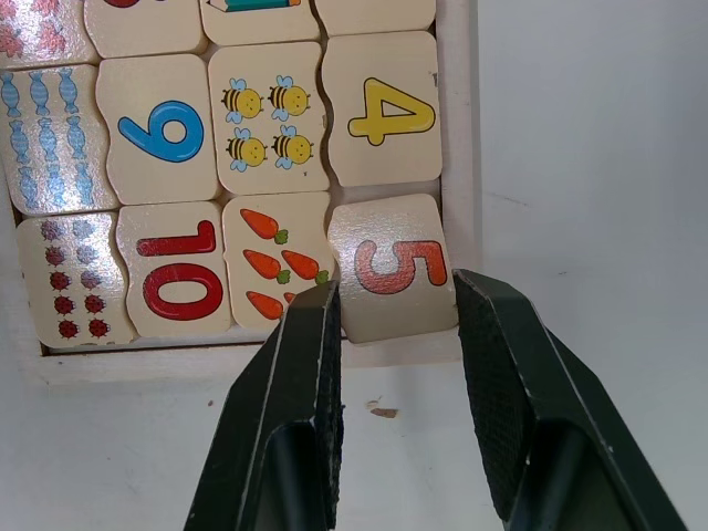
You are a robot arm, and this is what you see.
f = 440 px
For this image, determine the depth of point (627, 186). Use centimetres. 11.3
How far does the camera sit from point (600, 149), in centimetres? 11.1
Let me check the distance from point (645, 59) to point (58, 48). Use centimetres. 14.4
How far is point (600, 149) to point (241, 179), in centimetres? 9.2
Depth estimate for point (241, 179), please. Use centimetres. 11.0
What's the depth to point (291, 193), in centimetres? 11.1
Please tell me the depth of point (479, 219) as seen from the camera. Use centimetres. 11.4
